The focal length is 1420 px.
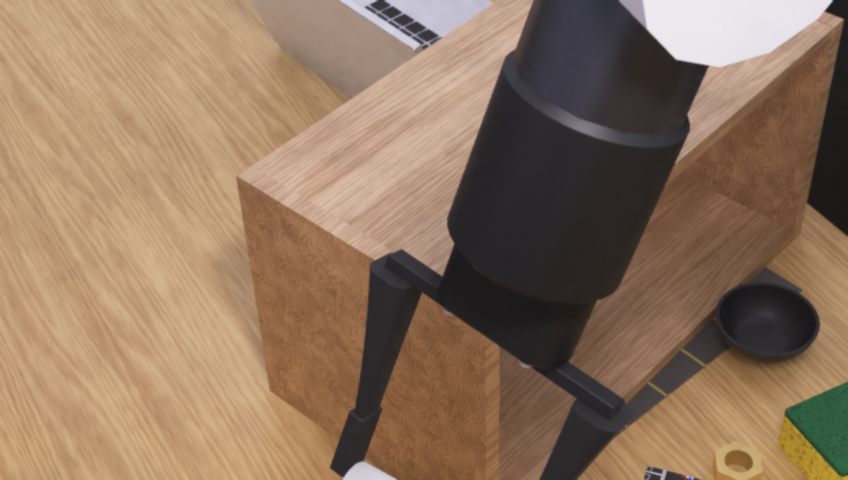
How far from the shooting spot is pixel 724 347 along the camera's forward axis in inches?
44.15

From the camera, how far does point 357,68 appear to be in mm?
1280

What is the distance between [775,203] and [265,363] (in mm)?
452

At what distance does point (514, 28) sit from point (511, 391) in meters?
0.276

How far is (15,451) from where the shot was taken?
1.068 meters

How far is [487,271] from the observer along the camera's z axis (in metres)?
0.461

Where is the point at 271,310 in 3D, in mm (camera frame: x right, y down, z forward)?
(-111, 51, 1028)

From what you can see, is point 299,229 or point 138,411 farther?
point 138,411

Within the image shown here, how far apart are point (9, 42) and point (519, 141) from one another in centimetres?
113.9

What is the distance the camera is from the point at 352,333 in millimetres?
962

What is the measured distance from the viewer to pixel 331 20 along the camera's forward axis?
1.232 metres

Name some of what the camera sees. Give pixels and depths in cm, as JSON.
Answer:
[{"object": "nut", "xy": [739, 458], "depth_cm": 103.2}]

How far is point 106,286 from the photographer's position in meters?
1.196

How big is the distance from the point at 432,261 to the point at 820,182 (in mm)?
966

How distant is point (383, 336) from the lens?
0.528 meters

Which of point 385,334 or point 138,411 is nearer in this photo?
point 385,334

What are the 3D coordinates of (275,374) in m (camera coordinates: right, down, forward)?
(-0.113, 0.103, 1.081)

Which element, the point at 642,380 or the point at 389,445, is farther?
the point at 642,380
